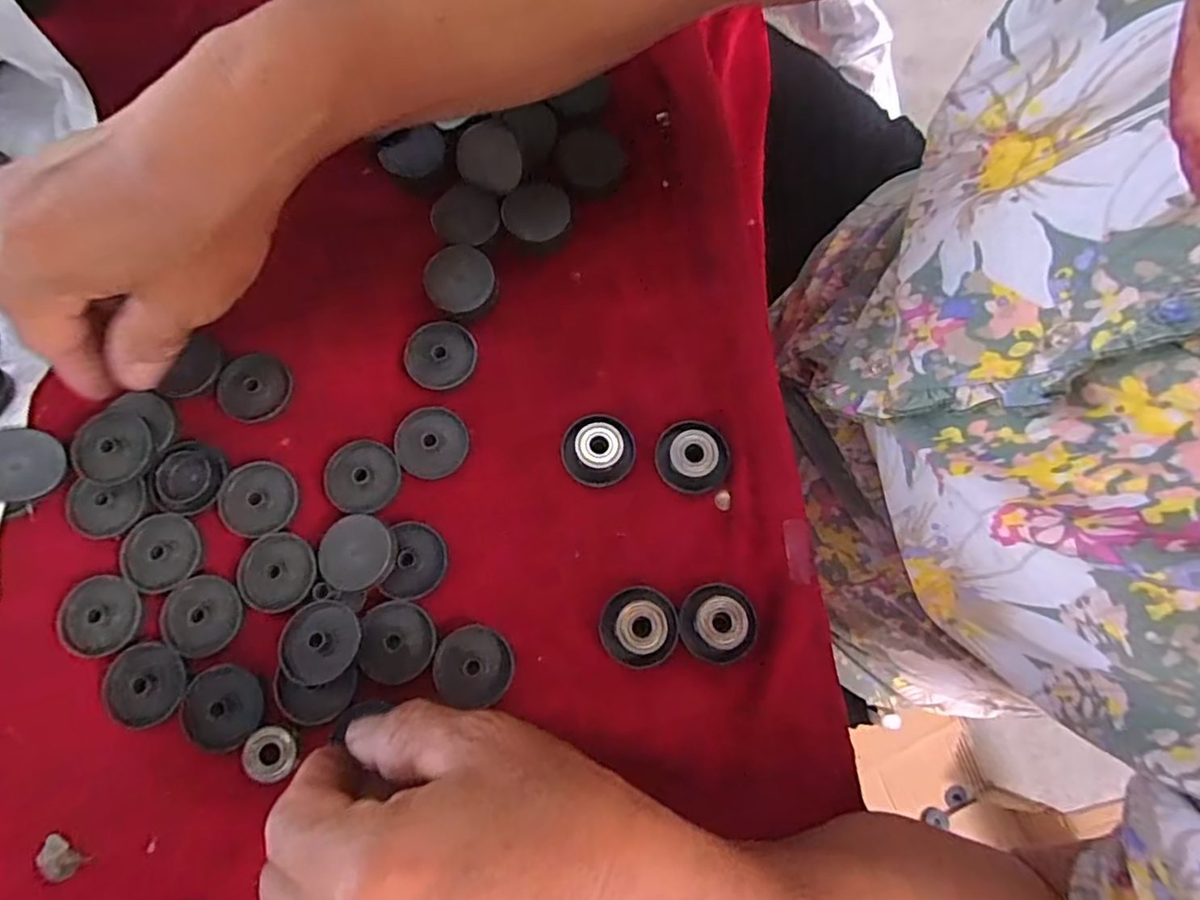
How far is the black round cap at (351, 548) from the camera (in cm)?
27.2
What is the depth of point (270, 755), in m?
0.249
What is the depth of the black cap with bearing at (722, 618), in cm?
26.5
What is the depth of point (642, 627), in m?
0.260
